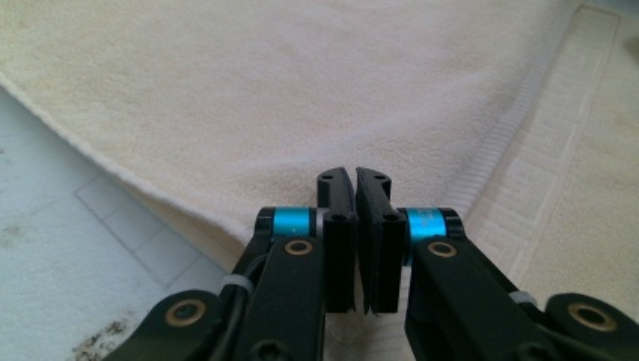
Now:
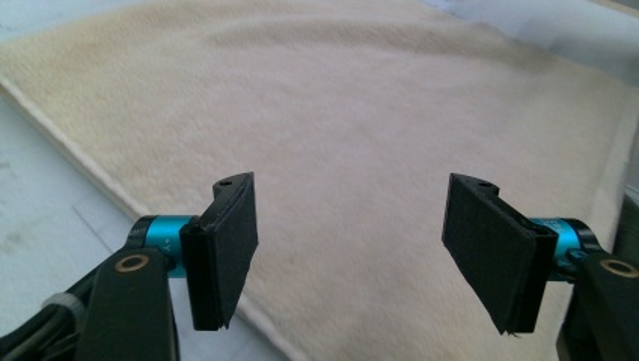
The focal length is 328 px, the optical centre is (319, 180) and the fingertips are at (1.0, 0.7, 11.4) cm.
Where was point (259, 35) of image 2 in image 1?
out of view
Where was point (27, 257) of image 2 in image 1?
[28, 251]
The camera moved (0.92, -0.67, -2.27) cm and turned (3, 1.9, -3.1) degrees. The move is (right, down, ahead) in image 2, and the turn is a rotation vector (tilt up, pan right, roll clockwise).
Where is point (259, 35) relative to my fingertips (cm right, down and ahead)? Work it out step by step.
Match in image 1: out of view, so can't triangulate
Depth by eye ≈ 29.6 cm
Right of the camera = (x - centre x) · depth / focal length = (259 - 319) · 29.6 / 328 = -5.4 cm
Down from the camera = (y - centre y) · depth / focal length = (35 - 180) · 29.6 / 328 = -13.1 cm
From the fingertips = (right, down, depth) - fingertips = (-5.4, -13.1, 29.6) - (1.0, 0.7, 11.4) = (-6.4, -13.8, 18.2) cm
If I closed now, would that point be between the fingertips? no
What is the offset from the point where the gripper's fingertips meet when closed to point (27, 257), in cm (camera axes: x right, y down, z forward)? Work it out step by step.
Match in image 1: (28, 251)
Lens distortion: small
Without the rotation = (28, 251) rotated by (-3, -1.9, 3.1) degrees = (0, 255)
Parallax in x = 0 - 27 = -27 px
Pixels from centre = 0 - 319 = -319 px
Depth = (focal length · move right - pixels from centre · move ahead) / parallax = (328 · 0.92 - (-319) · (-2.27)) / (-27) = (301.76 - 724.13) / (-27) = -422.37 / (-27) = 15.6 cm
Right of the camera = (x - centre x) · depth / focal length = (27 - 319) · 15.6 / 328 = -13.9 cm
Down from the camera = (y - centre y) · depth / focal length = (257 - 180) · 15.6 / 328 = 3.7 cm
From the fingertips = (right, down, depth) - fingertips = (-13.9, 3.7, 15.6) - (1.0, 0.7, 11.4) = (-14.9, 3.0, 4.2) cm
If I closed now, would that point be between the fingertips? no
